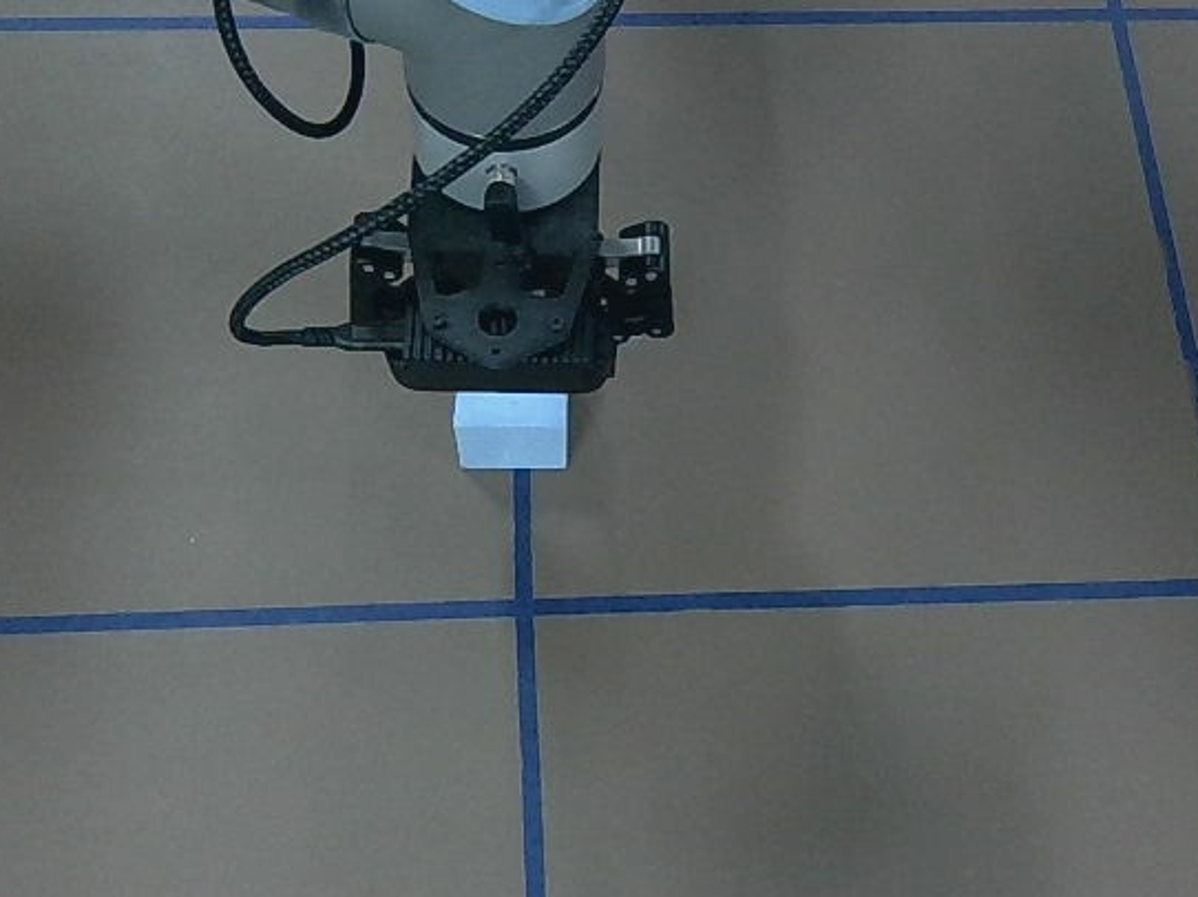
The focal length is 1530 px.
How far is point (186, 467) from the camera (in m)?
0.858
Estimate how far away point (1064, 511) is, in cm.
87.7
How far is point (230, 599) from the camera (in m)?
0.828
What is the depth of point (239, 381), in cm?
88.5
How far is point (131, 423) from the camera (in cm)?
87.1
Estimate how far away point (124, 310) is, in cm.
89.6
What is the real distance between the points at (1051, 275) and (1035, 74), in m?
0.155
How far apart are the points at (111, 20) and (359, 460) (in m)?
0.355
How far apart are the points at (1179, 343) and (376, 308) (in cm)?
50.2
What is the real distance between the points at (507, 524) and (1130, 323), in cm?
39.8
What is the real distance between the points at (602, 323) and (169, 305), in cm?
31.8
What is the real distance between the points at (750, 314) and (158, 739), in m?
0.412
